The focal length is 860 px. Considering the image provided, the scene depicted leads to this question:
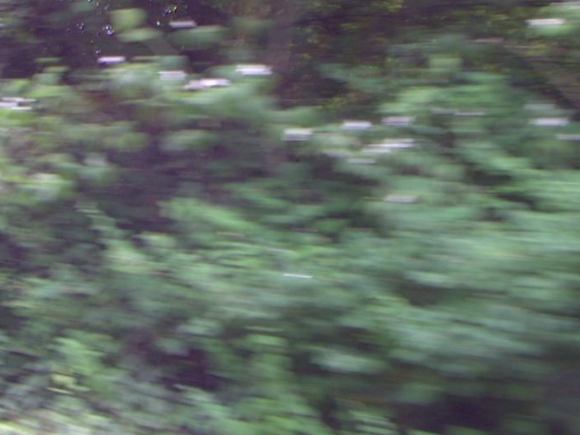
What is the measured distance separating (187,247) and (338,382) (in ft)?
2.56

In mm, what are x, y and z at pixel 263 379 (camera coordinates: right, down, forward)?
(-93, 554, 3089)

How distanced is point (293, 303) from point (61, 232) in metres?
1.34

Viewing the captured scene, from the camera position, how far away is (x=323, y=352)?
303 cm

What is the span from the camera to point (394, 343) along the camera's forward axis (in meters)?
2.93

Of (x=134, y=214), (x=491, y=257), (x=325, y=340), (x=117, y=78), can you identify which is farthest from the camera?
(x=134, y=214)

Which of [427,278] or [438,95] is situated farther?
[438,95]

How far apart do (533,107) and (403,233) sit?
780 mm

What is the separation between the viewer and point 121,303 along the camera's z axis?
345 centimetres

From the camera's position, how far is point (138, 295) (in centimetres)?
335

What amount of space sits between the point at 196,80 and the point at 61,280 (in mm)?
1214

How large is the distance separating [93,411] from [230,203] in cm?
98

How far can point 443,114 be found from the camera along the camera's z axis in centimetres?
334

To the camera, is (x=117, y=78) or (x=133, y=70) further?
(x=117, y=78)

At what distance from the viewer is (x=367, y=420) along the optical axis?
3002 mm

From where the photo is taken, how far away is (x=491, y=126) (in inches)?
138

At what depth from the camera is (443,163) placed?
3.36m

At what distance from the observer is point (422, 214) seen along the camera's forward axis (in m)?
2.98

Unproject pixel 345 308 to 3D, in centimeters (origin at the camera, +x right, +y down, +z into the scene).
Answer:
(17, 29, 295)

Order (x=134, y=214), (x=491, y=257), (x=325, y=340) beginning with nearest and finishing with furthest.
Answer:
(x=491, y=257)
(x=325, y=340)
(x=134, y=214)

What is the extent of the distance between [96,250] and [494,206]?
167cm

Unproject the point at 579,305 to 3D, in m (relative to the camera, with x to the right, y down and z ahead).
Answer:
(0.79, 0.25, 2.69)

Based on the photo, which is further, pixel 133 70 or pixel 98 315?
pixel 98 315
